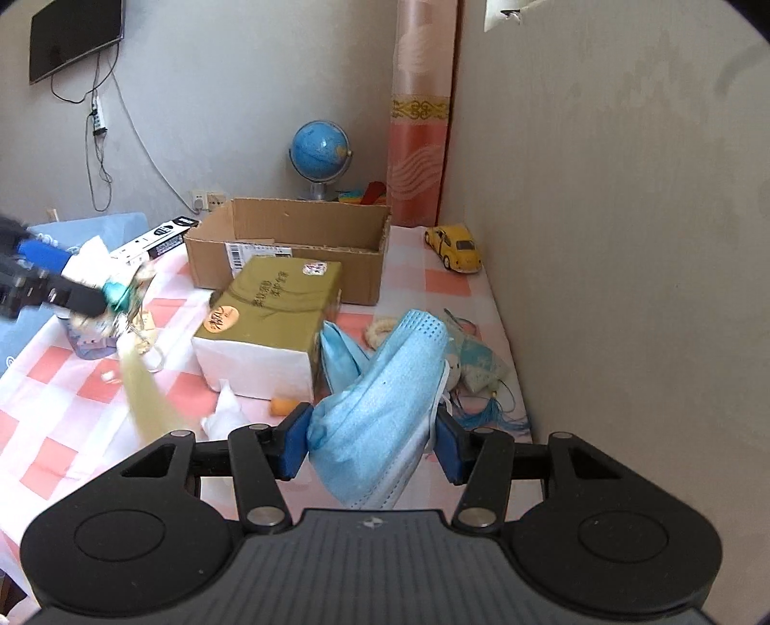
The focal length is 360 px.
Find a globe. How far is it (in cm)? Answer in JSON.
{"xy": [319, 153], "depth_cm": 105.1}
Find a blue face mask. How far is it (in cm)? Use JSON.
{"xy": [385, 407], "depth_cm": 12.4}
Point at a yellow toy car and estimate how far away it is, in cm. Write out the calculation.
Pixel: (454, 247)
Opposite edges: (438, 256), (474, 241)
Span in pixels = sqrt((474 - 438)**2 + (256 - 241)**2) = 39 px
True span ~ 5.3 cm
Distance from the camera = focal length * true span / span in pixels = 360 * 5.3 / 39 = 48.9 cm
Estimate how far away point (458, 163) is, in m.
0.709
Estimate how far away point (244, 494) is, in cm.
6.1
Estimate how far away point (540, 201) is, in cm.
29.7
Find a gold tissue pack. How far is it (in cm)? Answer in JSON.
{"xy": [269, 322], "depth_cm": 26.2}
